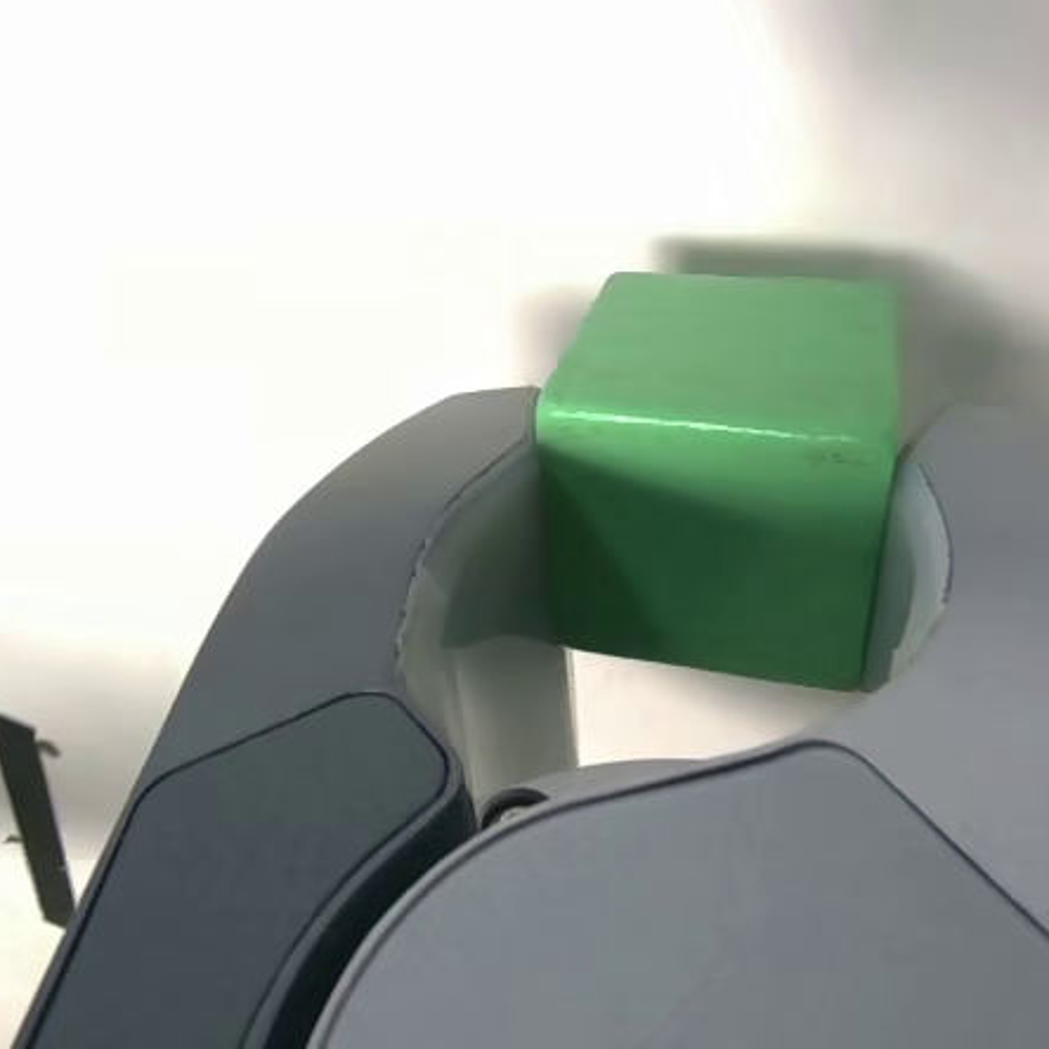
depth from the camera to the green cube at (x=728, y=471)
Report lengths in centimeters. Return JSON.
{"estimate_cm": 9.9}

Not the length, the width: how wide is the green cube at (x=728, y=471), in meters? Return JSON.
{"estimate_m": 0.038}

